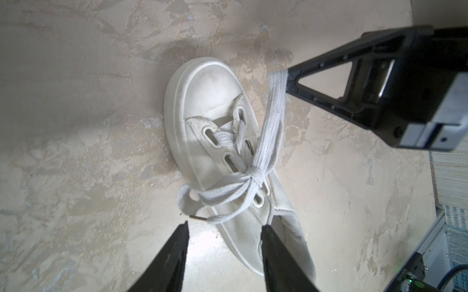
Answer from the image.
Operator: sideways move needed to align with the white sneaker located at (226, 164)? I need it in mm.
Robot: right: 4mm
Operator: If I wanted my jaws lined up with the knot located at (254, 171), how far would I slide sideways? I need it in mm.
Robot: right: 27mm
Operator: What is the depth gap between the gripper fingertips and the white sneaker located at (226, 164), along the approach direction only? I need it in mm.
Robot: about 68mm
